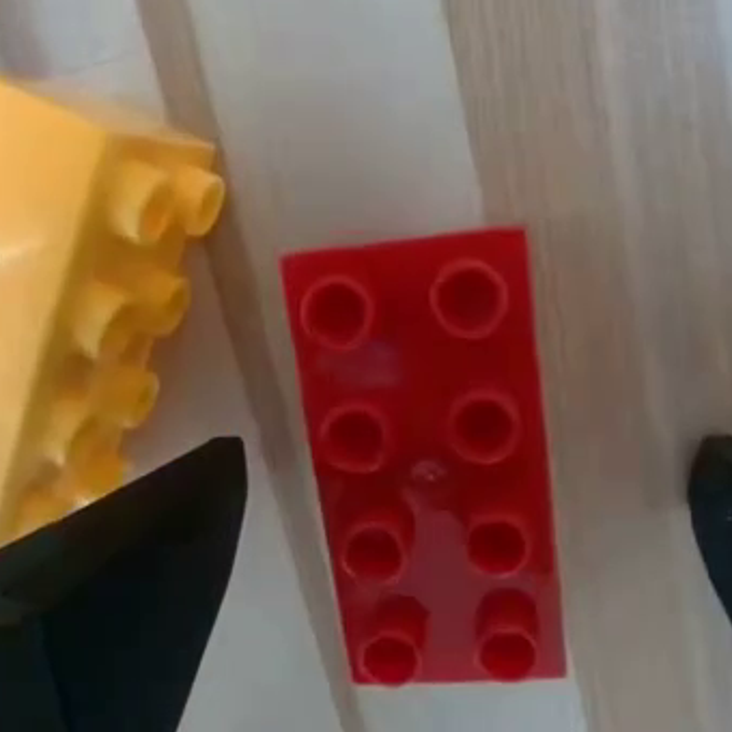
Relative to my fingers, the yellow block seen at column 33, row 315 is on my left.
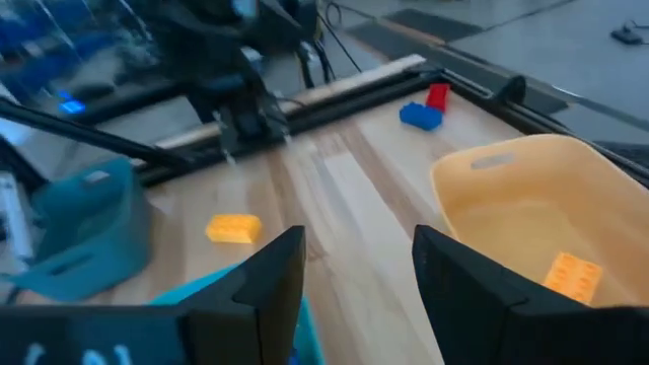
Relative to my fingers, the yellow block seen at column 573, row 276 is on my right.
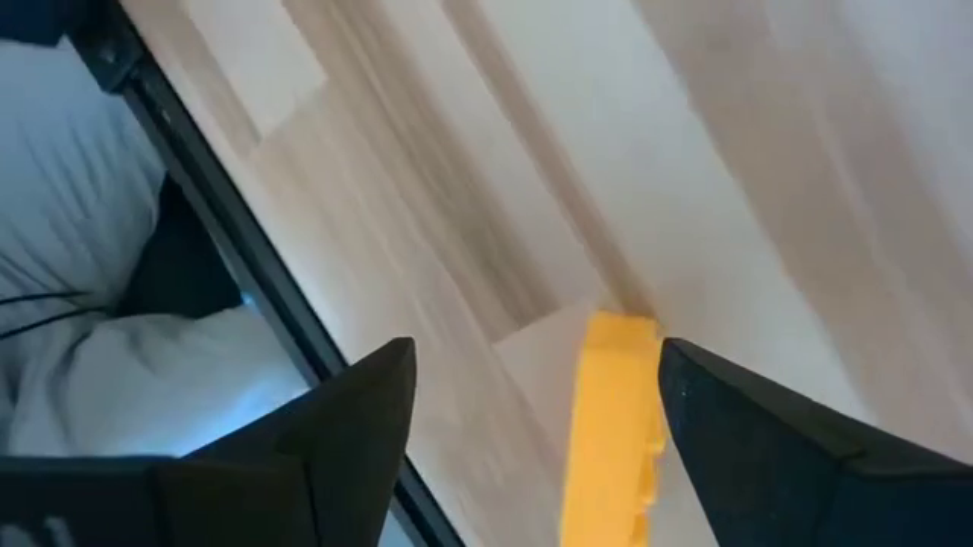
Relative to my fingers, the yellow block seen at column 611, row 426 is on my right.
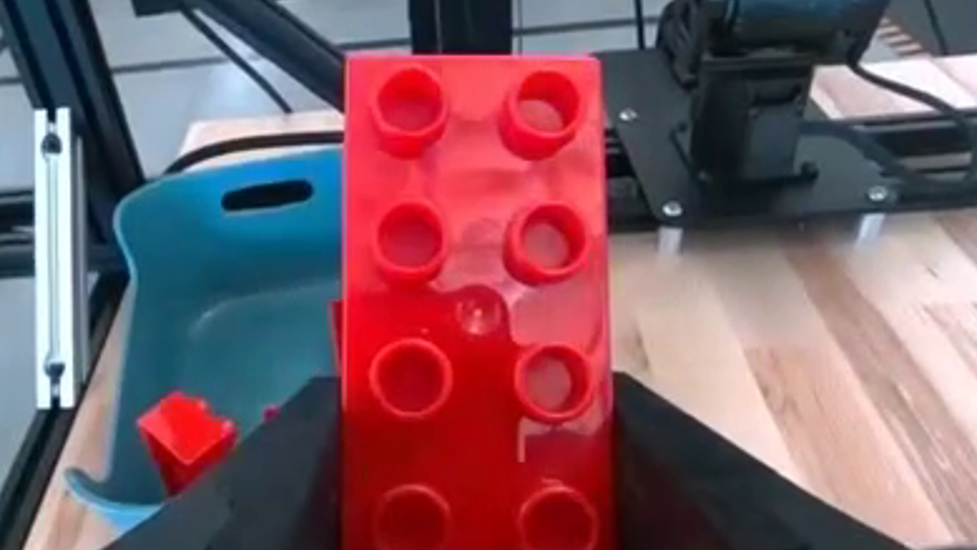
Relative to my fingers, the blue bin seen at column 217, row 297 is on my left.
